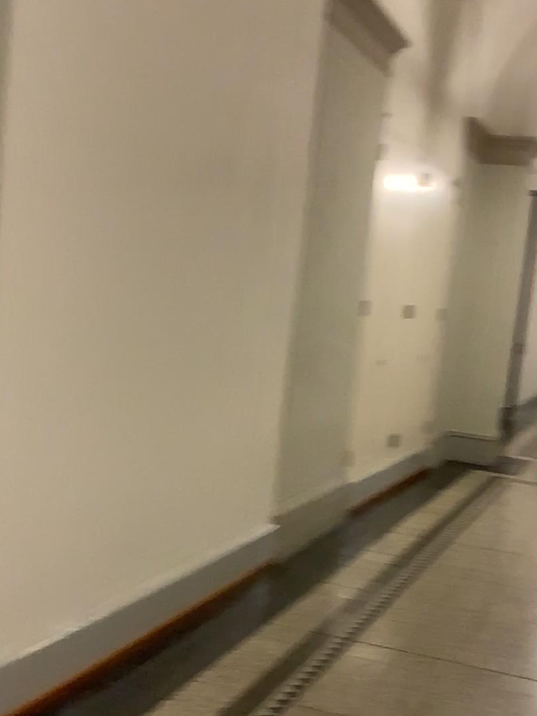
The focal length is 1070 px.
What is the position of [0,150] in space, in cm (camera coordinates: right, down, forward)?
(-70, -54, 284)

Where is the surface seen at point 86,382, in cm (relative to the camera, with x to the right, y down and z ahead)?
(-58, 8, 341)

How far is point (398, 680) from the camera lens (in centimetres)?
397

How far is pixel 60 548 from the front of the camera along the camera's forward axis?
339cm

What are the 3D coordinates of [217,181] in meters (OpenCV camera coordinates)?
(-0.20, -0.68, 4.15)

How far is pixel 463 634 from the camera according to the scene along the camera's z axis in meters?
4.59

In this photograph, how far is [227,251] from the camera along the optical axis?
433 centimetres

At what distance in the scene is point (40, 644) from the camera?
3332mm

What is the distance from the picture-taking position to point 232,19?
4101 millimetres

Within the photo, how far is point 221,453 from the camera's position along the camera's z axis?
179 inches

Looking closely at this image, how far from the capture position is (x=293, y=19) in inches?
186

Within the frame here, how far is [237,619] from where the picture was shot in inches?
178
